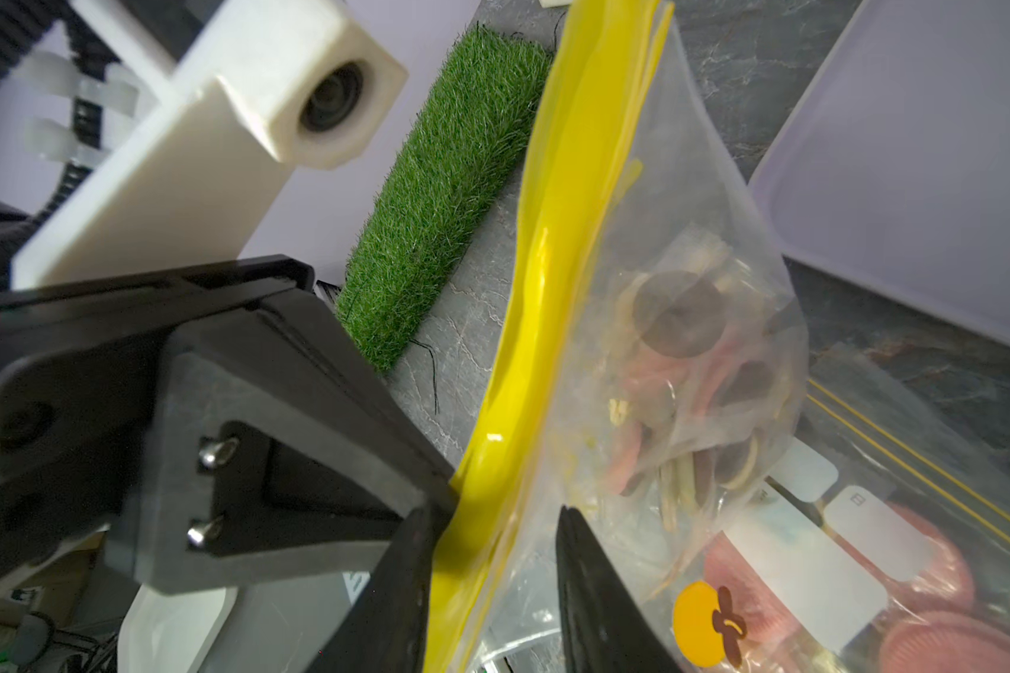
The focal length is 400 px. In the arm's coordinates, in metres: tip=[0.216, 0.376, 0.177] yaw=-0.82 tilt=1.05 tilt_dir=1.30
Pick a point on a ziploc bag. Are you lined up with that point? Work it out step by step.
Ziploc bag: pixel (884, 563)
Going straight down, the gripper lands at: (492, 534)
Gap right in the image ≈ 0.066 m
Gap up in the image ≈ -0.015 m
Image right, in the arm's axes = (cos(yaw), sin(yaw)) = (cos(-0.82), sin(-0.82)) = (0.682, -0.731)
Image up, in the arm's axes = (-sin(yaw), cos(yaw)) = (0.731, 0.682)
Move = gap right × image right + gap up × image up = 0.066 × (0.682, -0.731) + (-0.015) × (0.731, 0.682) = (0.034, -0.058) m
Target = tip + move = (0.216, 0.376) + (0.034, -0.058) = (0.250, 0.318) m
Distance to move = √(0.034² + (-0.058)²) = 0.067 m
Lined up (within 0.02 m)? 0.067 ≥ 0.02, so no
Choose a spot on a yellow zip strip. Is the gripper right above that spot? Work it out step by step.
Yellow zip strip: pixel (817, 385)
Going straight down, the gripper lands at: (492, 534)
Gap right in the image ≈ 0.058 m
Gap up in the image ≈ 0.049 m
Image right, in the arm's axes = (cos(yaw), sin(yaw)) = (cos(-0.82), sin(-0.82)) = (0.682, -0.731)
Image up, in the arm's axes = (-sin(yaw), cos(yaw)) = (0.731, 0.682)
Move = gap right × image right + gap up × image up = 0.058 × (0.682, -0.731) + 0.049 × (0.731, 0.682) = (0.075, -0.009) m
Target = tip + move = (0.216, 0.376) + (0.075, -0.009) = (0.291, 0.367) m
Distance to move = √(0.075² + (-0.009)²) = 0.076 m
Lined up (within 0.02 m)? 0.076 ≥ 0.02, so no
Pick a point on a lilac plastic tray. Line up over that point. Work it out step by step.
Lilac plastic tray: pixel (904, 188)
Going straight down, the gripper lands at: (492, 534)
Gap right in the image ≈ 0.109 m
Gap up in the image ≈ 0.127 m
Image right, in the arm's axes = (cos(yaw), sin(yaw)) = (cos(-0.82), sin(-0.82)) = (0.682, -0.731)
Image up, in the arm's axes = (-sin(yaw), cos(yaw)) = (0.731, 0.682)
Move = gap right × image right + gap up × image up = 0.109 × (0.682, -0.731) + 0.127 × (0.731, 0.682) = (0.167, 0.007) m
Target = tip + move = (0.216, 0.376) + (0.167, 0.007) = (0.383, 0.383) m
Distance to move = √(0.167² + 0.007²) = 0.167 m
Already lined up (within 0.02 m)? 0.167 ≥ 0.02, so no
